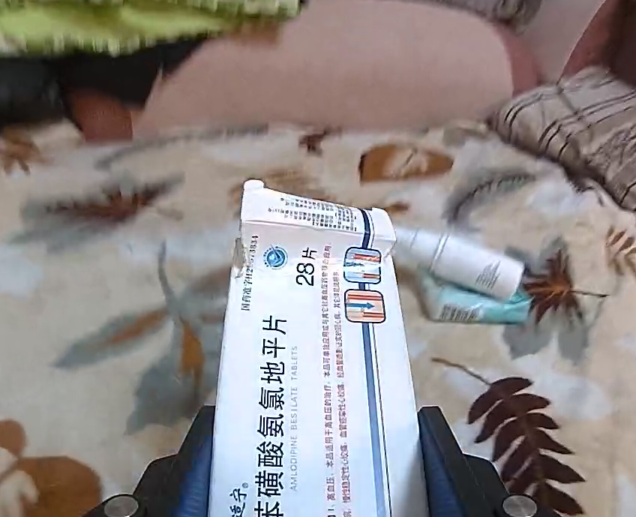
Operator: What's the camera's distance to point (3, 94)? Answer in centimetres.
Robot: 42.3 cm
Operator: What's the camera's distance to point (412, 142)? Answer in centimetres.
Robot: 62.0 cm
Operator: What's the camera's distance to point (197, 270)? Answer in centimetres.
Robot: 30.9 cm
